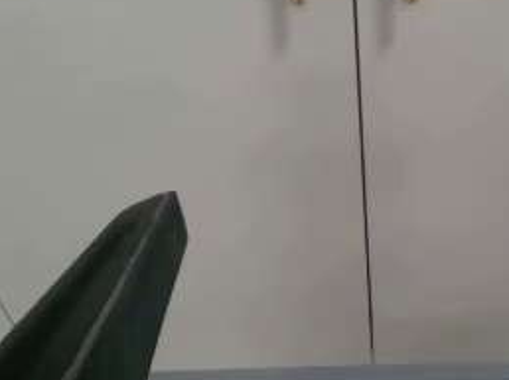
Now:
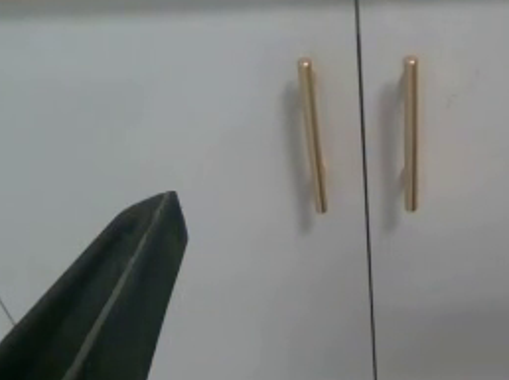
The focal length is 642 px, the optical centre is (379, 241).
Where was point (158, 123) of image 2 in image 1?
out of view
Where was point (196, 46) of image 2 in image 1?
out of view
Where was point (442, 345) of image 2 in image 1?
[448, 221]
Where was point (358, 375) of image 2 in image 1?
[347, 262]
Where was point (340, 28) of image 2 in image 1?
out of view
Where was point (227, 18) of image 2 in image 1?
out of view
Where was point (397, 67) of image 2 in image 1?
out of view
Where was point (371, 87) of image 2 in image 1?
out of view
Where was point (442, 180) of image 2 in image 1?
out of view
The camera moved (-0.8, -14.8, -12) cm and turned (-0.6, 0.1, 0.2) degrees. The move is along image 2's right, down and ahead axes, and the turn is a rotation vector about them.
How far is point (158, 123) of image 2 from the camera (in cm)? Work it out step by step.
In image 1: out of view, so can't triangulate
Depth by eye ≈ 53.6 cm
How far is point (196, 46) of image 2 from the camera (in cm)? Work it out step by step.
In image 1: out of view, so can't triangulate
Depth by eye ≈ 49.1 cm
